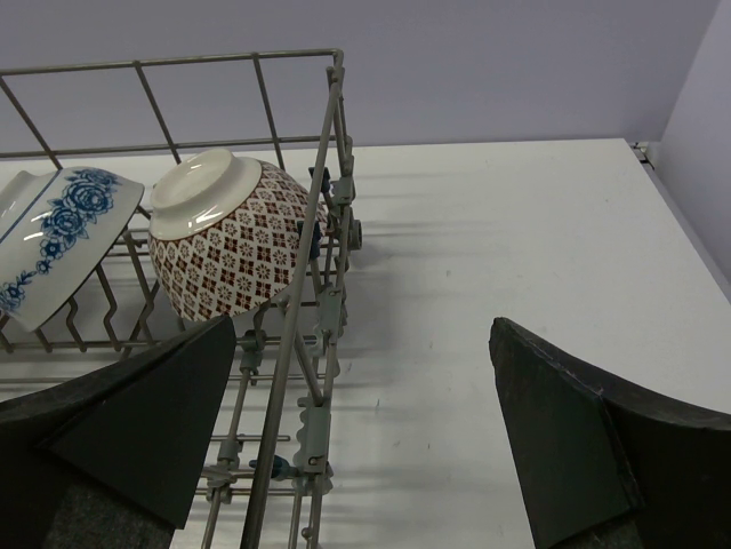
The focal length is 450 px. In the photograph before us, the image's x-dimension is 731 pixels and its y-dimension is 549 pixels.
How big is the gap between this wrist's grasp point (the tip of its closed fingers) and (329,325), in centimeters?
9.6

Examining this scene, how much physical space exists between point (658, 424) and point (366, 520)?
229 mm

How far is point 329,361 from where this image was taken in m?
0.229

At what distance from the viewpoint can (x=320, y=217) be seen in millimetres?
266

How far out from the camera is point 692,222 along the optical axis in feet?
1.466

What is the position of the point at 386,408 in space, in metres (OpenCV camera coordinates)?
(0.008, 0.090, 0.298)

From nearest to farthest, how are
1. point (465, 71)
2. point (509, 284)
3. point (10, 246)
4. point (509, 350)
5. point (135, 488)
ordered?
point (135, 488), point (509, 350), point (10, 246), point (509, 284), point (465, 71)

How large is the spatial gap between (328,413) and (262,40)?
0.388 metres

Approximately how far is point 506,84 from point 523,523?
1.334 ft

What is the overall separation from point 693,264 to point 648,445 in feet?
1.244

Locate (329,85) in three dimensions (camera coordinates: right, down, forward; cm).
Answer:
(-2.8, -11.4, 27.2)

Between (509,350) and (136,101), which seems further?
(136,101)

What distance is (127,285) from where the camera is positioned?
38.9 centimetres

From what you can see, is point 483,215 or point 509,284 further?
point 483,215

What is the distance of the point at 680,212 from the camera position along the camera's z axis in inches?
17.56

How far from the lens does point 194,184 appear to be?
24.6cm

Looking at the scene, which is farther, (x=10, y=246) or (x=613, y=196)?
(x=613, y=196)

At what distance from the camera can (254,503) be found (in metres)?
0.114

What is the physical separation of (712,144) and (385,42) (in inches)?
13.01

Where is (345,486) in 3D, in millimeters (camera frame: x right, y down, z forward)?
(-18, 128, 267)

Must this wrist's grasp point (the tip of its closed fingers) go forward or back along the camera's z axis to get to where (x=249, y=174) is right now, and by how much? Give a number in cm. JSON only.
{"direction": "forward", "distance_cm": 9.9}

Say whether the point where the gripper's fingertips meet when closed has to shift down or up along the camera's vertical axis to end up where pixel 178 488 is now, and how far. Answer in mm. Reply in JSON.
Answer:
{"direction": "down", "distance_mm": 35}

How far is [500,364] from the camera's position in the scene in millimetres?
136

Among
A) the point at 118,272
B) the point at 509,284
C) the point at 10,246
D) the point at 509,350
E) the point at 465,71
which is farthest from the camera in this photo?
the point at 465,71

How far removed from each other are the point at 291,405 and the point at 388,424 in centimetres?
6.6

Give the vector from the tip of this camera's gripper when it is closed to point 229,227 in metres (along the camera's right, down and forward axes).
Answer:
(-0.071, -0.043, 0.086)

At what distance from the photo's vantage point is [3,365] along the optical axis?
0.324 metres
